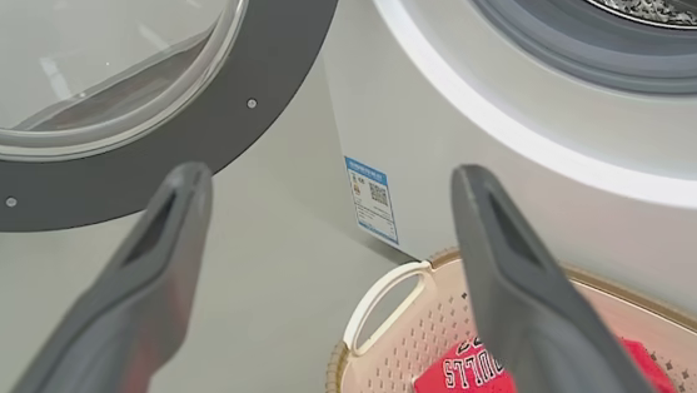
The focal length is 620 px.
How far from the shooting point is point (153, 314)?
85 mm

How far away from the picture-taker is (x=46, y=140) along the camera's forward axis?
43.6 centimetres

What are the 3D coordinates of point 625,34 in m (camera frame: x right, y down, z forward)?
(0.193, -0.114, 0.437)

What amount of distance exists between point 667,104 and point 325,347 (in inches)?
16.74

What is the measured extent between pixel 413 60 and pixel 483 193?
17.04 inches

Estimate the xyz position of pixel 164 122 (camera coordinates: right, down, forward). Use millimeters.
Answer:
(-148, -60, 477)

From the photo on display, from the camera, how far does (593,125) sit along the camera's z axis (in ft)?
1.520

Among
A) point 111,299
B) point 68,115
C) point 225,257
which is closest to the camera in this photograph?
point 111,299

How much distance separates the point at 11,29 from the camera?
0.390 metres

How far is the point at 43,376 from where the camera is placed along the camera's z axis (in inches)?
2.76

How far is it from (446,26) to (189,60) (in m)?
0.210

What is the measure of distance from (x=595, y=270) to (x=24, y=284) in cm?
75.0

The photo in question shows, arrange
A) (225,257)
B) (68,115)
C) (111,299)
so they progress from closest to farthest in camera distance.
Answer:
(111,299), (68,115), (225,257)

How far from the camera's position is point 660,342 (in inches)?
18.87

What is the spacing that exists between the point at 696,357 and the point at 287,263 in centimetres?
48.4

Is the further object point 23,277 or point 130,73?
point 23,277

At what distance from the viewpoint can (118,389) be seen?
73 mm

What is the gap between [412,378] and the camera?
0.565 m

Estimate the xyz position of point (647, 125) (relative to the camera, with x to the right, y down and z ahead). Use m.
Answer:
(0.208, -0.050, 0.439)

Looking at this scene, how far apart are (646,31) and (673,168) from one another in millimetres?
97

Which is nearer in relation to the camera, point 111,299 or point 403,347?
point 111,299

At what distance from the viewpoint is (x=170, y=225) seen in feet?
0.311
